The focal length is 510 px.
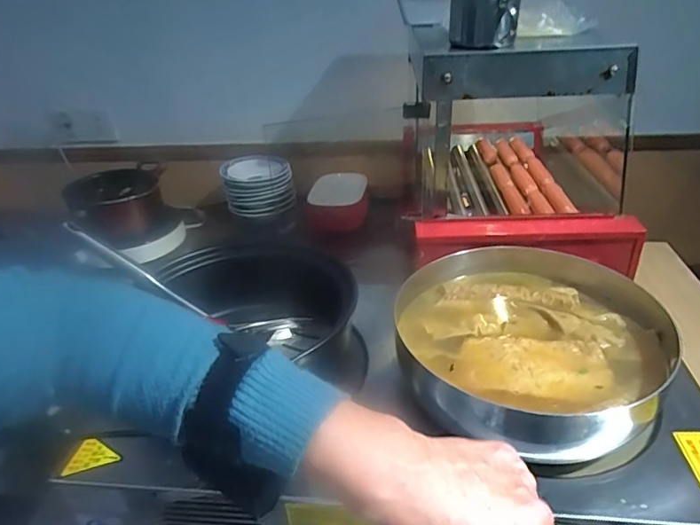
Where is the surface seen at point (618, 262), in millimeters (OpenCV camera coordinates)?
(384, 1, 727)

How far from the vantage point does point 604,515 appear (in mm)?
458

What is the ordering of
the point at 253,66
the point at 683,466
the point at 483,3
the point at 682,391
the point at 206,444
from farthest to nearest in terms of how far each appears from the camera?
1. the point at 253,66
2. the point at 483,3
3. the point at 682,391
4. the point at 683,466
5. the point at 206,444

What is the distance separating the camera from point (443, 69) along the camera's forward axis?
671 mm

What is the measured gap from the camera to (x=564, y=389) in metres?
0.520

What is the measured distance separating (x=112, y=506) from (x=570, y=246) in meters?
0.667

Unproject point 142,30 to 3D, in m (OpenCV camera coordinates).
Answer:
(-0.362, -0.405, 0.899)

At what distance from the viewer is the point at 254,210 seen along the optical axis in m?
1.291

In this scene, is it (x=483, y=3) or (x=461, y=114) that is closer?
(x=483, y=3)

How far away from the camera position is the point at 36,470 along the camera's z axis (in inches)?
53.71

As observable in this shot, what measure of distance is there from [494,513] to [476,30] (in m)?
0.588

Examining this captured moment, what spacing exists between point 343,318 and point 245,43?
0.603 m

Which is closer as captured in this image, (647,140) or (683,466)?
(683,466)

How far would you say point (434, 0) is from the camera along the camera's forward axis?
2.692ft

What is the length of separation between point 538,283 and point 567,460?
257 mm

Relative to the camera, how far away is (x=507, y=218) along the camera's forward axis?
775 millimetres

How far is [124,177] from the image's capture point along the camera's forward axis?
1252 millimetres

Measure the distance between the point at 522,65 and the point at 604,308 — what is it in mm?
323

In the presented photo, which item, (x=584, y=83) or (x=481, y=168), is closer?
(x=584, y=83)

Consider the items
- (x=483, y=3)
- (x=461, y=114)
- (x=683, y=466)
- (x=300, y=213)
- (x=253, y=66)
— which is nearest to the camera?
(x=683, y=466)

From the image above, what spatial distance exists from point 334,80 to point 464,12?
0.532 meters

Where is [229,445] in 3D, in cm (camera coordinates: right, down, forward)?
(-7.1, 10.8, 30.4)

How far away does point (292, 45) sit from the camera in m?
0.962
